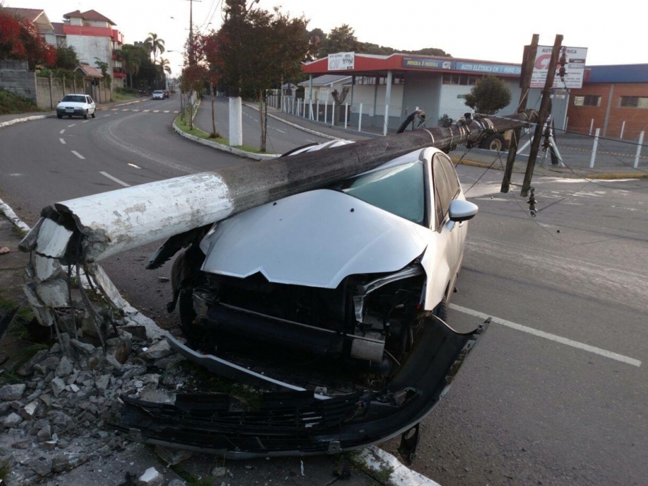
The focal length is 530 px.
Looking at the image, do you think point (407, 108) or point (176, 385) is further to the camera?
point (407, 108)

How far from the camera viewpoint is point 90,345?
3.98m

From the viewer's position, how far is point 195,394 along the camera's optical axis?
3.27 m

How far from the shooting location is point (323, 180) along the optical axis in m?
5.03

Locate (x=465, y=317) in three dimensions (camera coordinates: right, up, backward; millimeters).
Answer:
(1463, -775, -5536)

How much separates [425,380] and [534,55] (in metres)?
11.8

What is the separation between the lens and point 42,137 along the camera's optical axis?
21181mm

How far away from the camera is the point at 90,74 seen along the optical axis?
5452cm

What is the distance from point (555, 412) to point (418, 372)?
4.19 ft

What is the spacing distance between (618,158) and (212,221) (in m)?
24.7

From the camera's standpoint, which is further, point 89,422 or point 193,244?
point 193,244

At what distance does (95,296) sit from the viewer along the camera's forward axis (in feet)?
16.7

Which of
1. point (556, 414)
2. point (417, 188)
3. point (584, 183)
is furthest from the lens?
point (584, 183)

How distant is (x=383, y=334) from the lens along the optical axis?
3537 millimetres

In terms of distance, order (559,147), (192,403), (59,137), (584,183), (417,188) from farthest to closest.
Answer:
(559,147)
(59,137)
(584,183)
(417,188)
(192,403)

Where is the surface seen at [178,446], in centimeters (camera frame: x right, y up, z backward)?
(-83, -117, -308)

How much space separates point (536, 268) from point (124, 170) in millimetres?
10797

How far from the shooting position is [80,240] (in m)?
3.53

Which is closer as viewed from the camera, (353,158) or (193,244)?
(193,244)

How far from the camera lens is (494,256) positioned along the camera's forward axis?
7962 millimetres

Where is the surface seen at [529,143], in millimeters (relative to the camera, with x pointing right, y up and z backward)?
(9334, 4506, -24188)

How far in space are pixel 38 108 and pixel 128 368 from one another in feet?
127

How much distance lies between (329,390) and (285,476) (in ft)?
2.15
